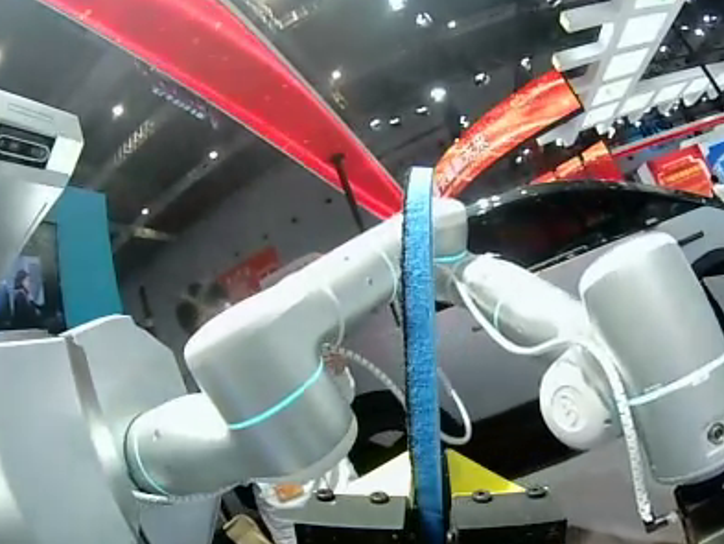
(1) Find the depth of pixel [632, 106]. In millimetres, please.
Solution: Pixel [632, 106] sits about 5714 mm away.
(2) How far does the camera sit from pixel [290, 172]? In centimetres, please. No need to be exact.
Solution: Roughly 674 cm.
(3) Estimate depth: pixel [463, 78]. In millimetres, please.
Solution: Somewhere near 5999 mm.
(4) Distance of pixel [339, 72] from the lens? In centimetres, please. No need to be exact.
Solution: Estimated at 555 cm.
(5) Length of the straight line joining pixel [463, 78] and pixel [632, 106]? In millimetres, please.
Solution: It comes to 3398 mm.
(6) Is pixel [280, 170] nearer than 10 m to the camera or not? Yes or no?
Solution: yes
